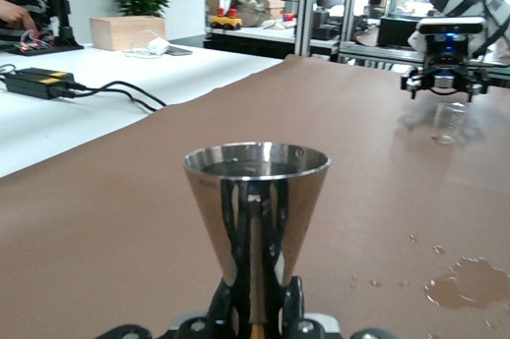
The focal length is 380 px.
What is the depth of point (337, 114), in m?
0.74
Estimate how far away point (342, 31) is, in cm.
182.0
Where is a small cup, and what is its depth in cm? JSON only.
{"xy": [449, 121], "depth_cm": 75.9}
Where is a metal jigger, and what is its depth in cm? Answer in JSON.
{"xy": [256, 190], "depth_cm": 10.2}
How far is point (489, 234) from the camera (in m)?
0.40
